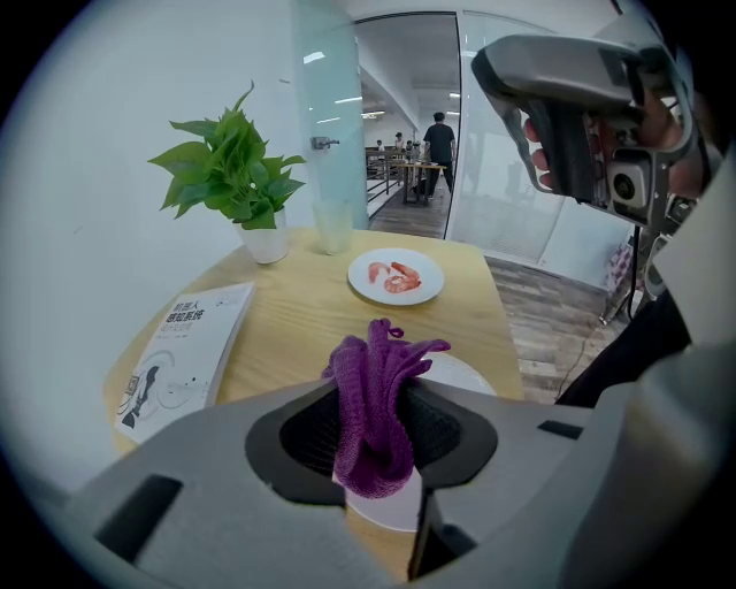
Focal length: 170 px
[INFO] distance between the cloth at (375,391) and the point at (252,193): 321 mm
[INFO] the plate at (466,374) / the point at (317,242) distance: 376 mm
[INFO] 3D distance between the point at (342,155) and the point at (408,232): 1244 mm
